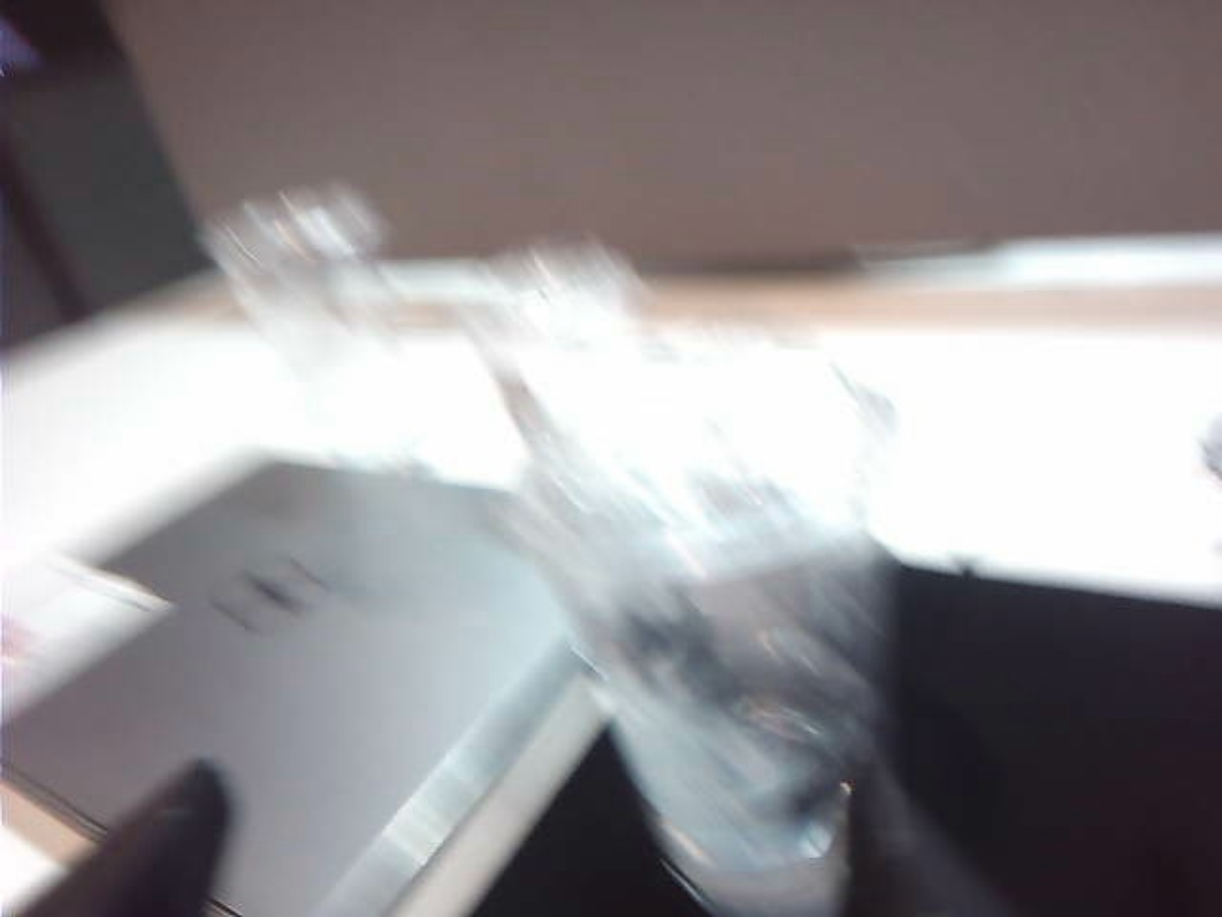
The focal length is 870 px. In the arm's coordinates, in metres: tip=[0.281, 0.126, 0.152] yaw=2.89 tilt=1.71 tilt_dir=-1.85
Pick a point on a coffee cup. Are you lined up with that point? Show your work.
Coffee cup: pixel (726, 612)
Where the gripper would land if lowered straight down: below the picture
Gap right in the picture ~ 0.024 m
Gap up in the picture ~ 0.077 m
Picture right, in the arm's axes = (cos(yaw), sin(yaw)) = (cos(2.89), sin(2.89)) = (-0.969, 0.249)
Picture up, in the arm's axes = (-sin(yaw), cos(yaw)) = (-0.249, -0.969)
Move = gap right * picture right + gap up * picture up = 0.024 * (-0.969, 0.249) + 0.077 * (-0.249, -0.969) = (-0.042, -0.069) m
Target = tip + move = (0.281, 0.126) + (-0.042, -0.069) = (0.239, 0.057) m
Length of the move = sqrt((-0.042)**2 + (-0.069)**2) = 0.081 m
Lined up (within 0.02 m)? 0.081 >= 0.02, so no
